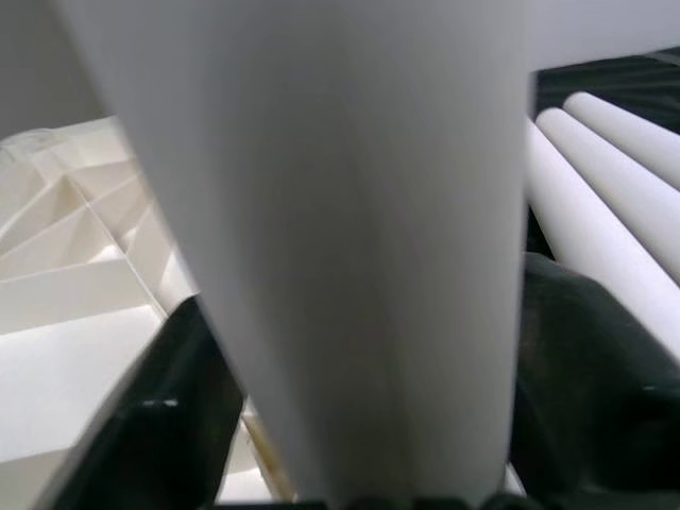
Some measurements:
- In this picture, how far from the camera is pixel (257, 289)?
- The depth is 6.0 cm.
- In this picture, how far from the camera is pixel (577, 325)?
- The depth is 6.3 cm.
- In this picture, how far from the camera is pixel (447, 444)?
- The depth is 6.2 cm.
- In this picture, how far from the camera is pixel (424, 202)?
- The depth is 5.1 cm.
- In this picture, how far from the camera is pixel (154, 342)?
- The depth is 6.9 cm.
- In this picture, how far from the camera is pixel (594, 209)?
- The depth is 24.2 cm.
